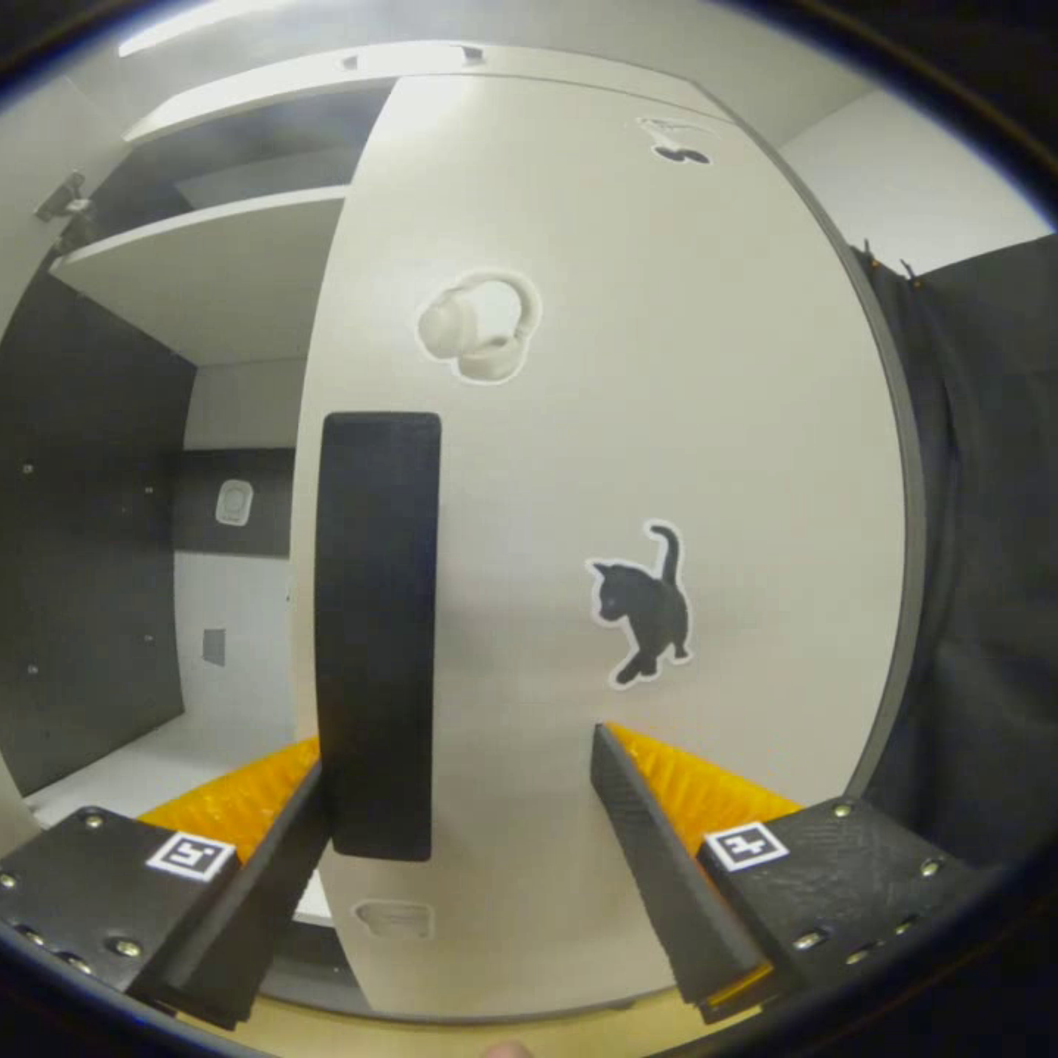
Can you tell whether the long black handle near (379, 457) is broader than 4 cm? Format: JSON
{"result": false}
